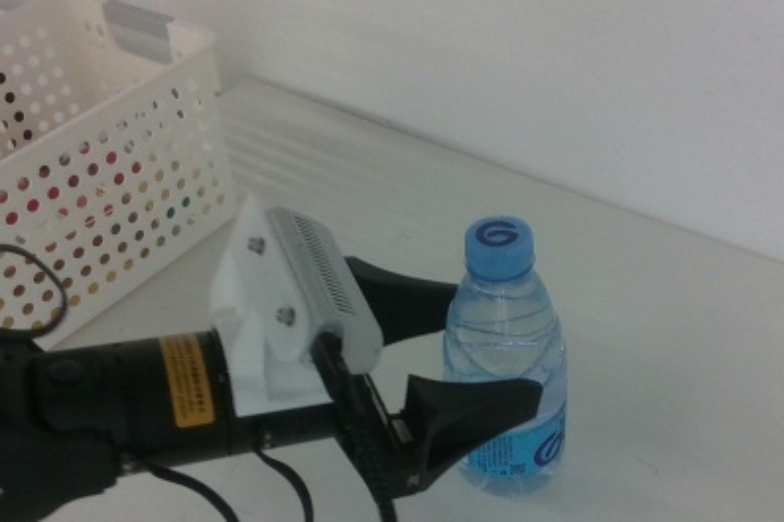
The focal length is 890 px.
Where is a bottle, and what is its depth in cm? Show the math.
Position in the image: (503, 335)
Endpoints: (446, 363), (563, 350)
Span in the image = √((563 − 446)² + (363 − 350)²) = 118 px
Physical span ≈ 5.9 cm
Depth = focal length × physical span ÷ span in the image = 890 × 5.9 ÷ 118 = 44.5 cm
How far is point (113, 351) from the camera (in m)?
0.36
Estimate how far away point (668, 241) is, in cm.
65.5
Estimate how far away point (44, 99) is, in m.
0.72
